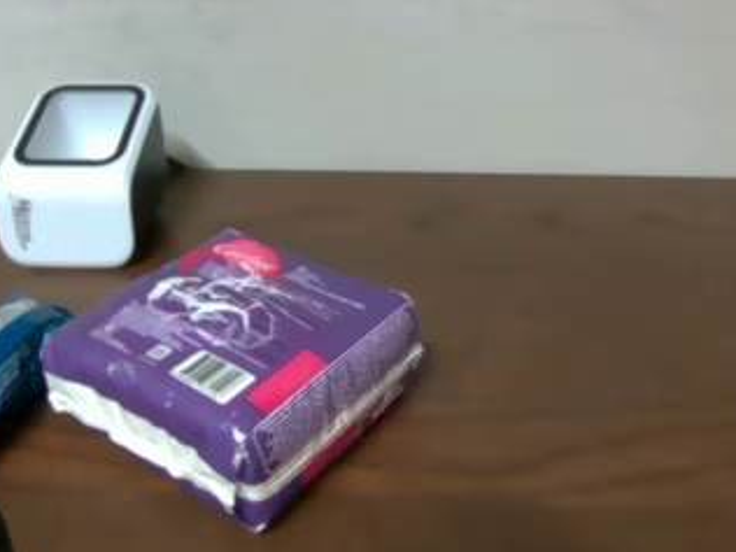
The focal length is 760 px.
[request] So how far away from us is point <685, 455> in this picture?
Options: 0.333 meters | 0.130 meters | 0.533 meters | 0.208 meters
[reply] 0.333 meters
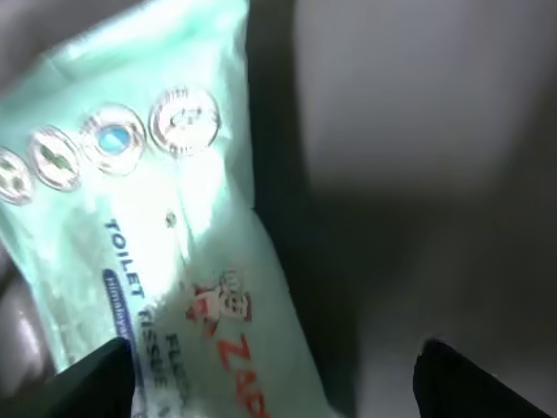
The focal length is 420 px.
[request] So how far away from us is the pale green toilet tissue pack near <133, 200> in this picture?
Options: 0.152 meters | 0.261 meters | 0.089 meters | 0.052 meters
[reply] 0.089 meters
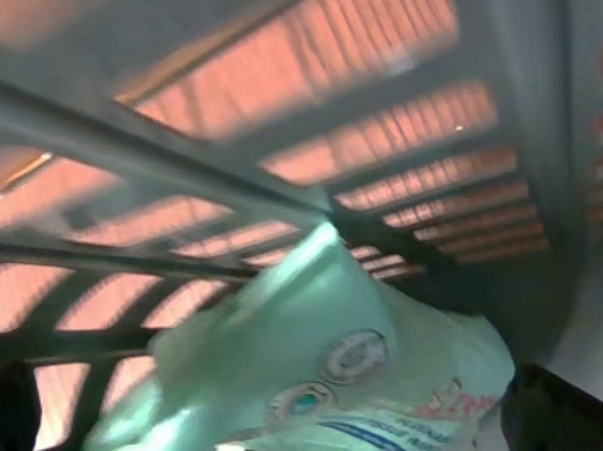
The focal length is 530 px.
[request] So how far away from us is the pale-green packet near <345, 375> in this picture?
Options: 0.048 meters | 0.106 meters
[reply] 0.106 meters
